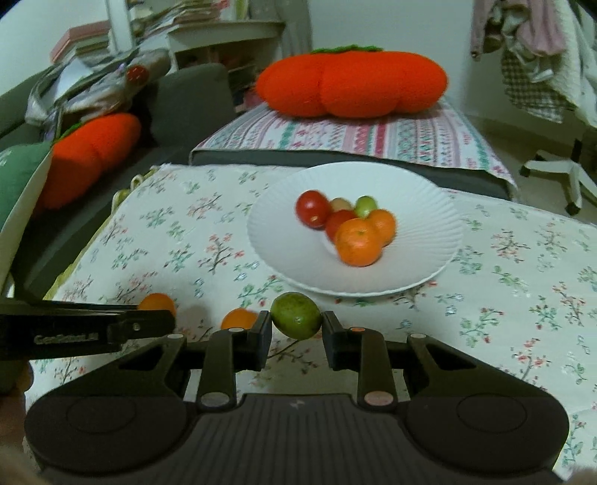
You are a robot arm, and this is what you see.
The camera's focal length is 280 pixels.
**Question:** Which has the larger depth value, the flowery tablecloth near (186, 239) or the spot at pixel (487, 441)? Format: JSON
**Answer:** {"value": "flowery tablecloth near (186, 239)"}

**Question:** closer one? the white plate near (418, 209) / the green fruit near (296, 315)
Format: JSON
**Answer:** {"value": "green fruit"}

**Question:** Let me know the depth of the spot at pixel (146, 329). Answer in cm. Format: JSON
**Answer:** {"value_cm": 13.9}

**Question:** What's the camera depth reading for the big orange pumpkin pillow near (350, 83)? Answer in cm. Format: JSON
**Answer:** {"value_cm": 34.1}

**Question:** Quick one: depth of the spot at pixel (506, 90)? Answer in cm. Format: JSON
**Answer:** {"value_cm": 75.8}

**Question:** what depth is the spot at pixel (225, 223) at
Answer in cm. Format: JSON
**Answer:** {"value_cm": 33.8}

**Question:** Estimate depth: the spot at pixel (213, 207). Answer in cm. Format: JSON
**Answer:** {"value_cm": 37.2}

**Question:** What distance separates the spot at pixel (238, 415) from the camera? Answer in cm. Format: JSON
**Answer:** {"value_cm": 5.1}

